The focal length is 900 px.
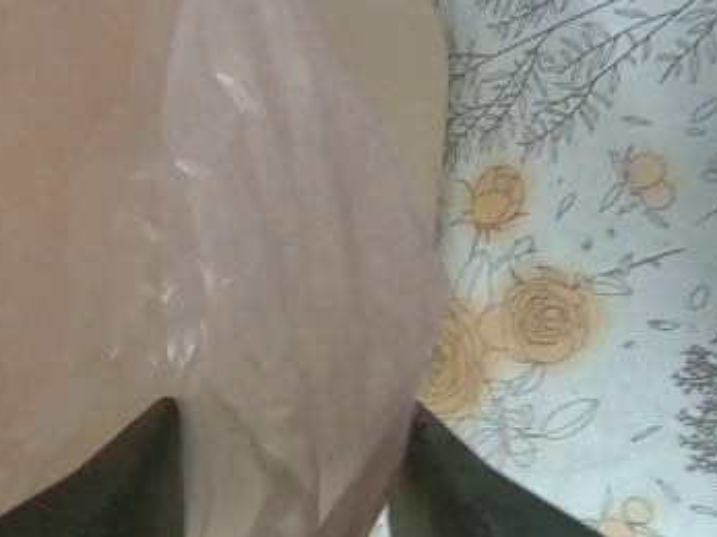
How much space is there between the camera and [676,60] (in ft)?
0.81

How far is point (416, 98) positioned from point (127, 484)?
195mm

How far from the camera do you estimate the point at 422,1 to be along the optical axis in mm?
278

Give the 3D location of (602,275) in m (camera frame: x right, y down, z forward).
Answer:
(0.069, 0.002, 0.263)

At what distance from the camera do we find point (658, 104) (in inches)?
9.90

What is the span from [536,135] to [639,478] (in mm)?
104

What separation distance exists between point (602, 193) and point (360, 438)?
0.15 metres

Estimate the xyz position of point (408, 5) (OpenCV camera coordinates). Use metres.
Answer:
(0.014, -0.079, 0.272)

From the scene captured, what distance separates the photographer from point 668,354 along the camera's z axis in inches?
10.05

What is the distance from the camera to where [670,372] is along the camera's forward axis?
10.05 inches

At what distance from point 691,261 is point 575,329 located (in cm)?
3.8

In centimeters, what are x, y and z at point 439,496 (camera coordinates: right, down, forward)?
(0.9, 2.5, 9.9)

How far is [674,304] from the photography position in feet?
0.83

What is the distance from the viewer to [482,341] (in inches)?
11.21

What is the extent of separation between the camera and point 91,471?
4.06 inches

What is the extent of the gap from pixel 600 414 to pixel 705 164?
7.7cm

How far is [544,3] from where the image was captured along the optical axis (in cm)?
26.5

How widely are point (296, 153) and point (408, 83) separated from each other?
5.08 inches
